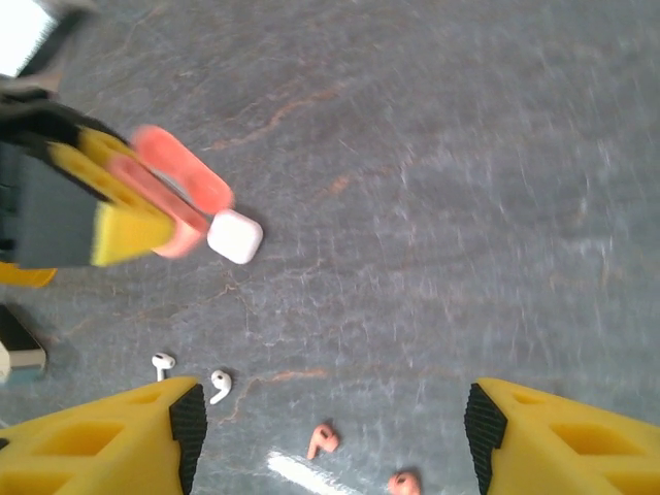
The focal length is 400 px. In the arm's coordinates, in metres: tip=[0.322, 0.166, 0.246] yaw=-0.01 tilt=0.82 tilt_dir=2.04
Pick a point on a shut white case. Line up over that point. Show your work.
Shut white case: pixel (235, 236)
Spot straight below the gripper: (475, 364)
Offset right in the image ~ -0.208 m
Offset up in the image ~ 0.117 m
Image right, in the arm's axes = (cos(yaw), sin(yaw)) = (cos(-0.01), sin(-0.01)) = (1.000, -0.010)
Image up, in the arm's axes = (-sin(yaw), cos(yaw)) = (0.010, 1.000)
Move = offset right * image right + offset up * image up = -0.208 * (1.000, -0.010) + 0.117 * (0.010, 1.000) = (-0.207, 0.119) m
New position = tip + move = (0.322, 0.166) + (-0.207, 0.119) = (0.115, 0.285) m
Length of the move = sqrt((-0.207)**2 + 0.119**2) = 0.239 m
Lined up to begin with (within 0.02 m)? 0.239 >= 0.02, so no
